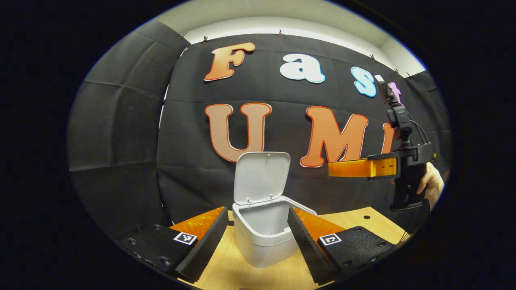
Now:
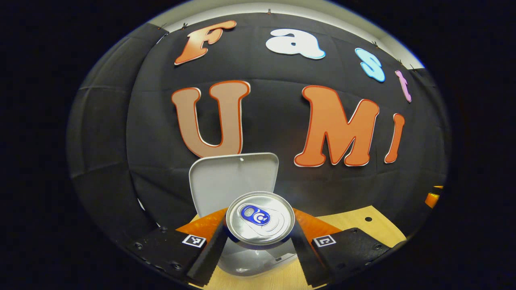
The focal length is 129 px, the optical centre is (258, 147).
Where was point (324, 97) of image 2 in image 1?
[322, 115]
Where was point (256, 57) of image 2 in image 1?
[273, 81]
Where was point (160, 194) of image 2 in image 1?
[182, 191]
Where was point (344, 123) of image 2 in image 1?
[337, 133]
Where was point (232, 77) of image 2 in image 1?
[255, 98]
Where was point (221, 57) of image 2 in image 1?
[245, 79]
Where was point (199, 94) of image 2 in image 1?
[231, 110]
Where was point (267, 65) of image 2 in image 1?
[281, 90]
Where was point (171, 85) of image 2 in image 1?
[202, 98]
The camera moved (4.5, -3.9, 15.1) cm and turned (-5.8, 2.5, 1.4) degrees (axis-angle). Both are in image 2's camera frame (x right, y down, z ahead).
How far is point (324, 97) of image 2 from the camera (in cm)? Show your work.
In image 1: (322, 115)
Lens distortion: too large to triangulate
Depth ≈ 36.4 cm
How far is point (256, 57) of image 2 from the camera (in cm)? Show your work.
In image 1: (273, 81)
Lens distortion: too large to triangulate
Depth ≈ 35.2 cm
